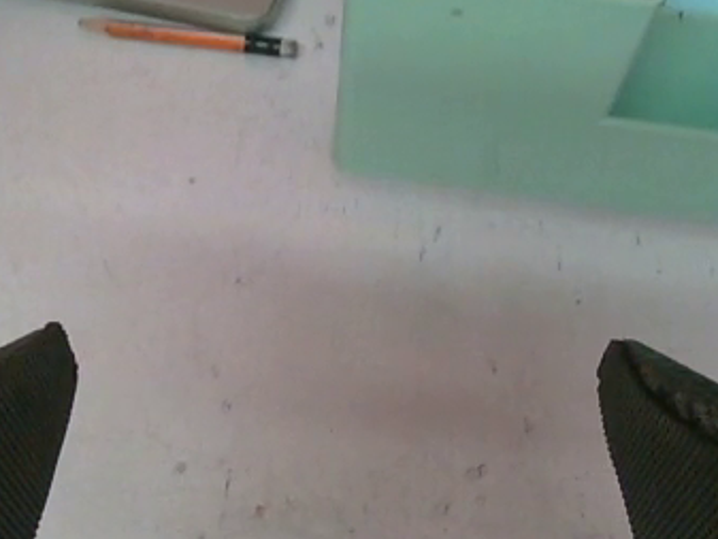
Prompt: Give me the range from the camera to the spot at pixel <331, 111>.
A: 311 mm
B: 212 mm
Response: A

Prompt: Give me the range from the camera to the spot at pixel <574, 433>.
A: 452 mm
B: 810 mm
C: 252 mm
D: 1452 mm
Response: C

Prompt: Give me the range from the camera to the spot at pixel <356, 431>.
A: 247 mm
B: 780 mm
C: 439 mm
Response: A

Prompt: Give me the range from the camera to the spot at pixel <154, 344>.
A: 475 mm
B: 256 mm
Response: B

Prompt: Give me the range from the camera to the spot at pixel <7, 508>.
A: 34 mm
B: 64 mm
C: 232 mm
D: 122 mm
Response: D

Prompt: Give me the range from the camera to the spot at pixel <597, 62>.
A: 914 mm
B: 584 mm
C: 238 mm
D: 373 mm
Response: C

